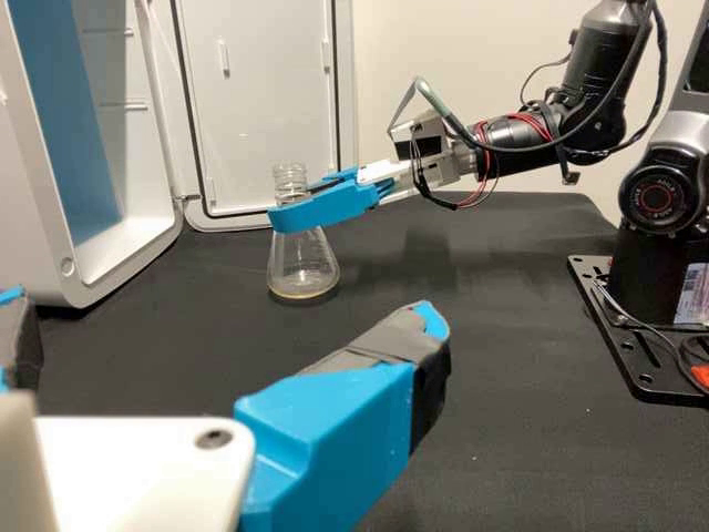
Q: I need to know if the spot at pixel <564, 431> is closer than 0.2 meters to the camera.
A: Nope
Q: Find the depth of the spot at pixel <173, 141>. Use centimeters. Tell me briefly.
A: The spot at pixel <173, 141> appears at a camera distance of 69.0 centimeters.
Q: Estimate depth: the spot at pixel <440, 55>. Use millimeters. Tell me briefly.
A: Relative to the camera, the spot at pixel <440, 55> sits at a depth of 832 millimeters.
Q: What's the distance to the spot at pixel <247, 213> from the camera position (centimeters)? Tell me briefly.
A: The camera sees the spot at pixel <247, 213> at a depth of 75.7 centimeters.
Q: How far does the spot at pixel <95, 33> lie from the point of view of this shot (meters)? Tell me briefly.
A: Relative to the camera, the spot at pixel <95, 33> sits at a depth of 0.617 meters.
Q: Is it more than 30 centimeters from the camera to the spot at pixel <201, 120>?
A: Yep
